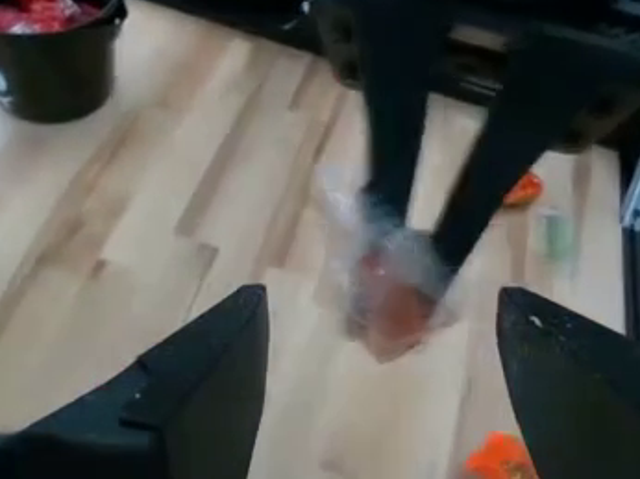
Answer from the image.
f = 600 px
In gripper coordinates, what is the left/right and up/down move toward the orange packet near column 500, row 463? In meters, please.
It's 0.110 m right and 0.261 m down in the gripper's frame.
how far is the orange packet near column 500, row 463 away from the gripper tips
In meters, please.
Distance is 0.372 m.
